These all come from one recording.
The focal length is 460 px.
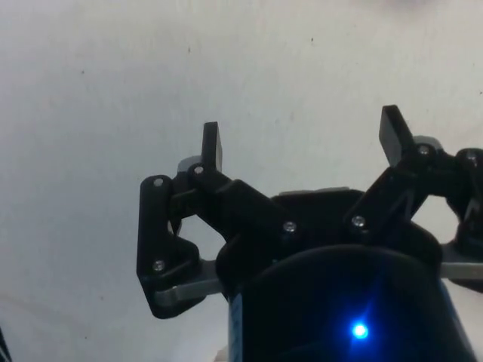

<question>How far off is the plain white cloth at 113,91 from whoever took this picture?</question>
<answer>0.494 m</answer>
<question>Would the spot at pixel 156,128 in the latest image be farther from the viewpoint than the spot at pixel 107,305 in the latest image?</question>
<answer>No</answer>
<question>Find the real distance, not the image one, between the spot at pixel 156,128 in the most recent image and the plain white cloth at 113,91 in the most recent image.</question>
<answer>0.060 m</answer>
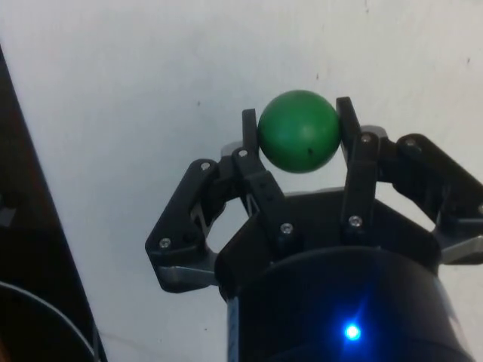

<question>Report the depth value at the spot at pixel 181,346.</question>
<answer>0.639 m</answer>
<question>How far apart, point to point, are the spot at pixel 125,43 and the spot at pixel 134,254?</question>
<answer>0.255 m</answer>
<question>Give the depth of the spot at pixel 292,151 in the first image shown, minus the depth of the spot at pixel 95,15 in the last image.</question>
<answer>0.126 m</answer>
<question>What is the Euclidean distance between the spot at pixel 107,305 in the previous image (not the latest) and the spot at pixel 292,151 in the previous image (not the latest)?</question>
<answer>0.347 m</answer>
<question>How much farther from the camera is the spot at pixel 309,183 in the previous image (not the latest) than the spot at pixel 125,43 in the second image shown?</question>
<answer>0.138 m</answer>
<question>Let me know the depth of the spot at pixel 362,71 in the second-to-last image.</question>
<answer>0.484 m</answer>
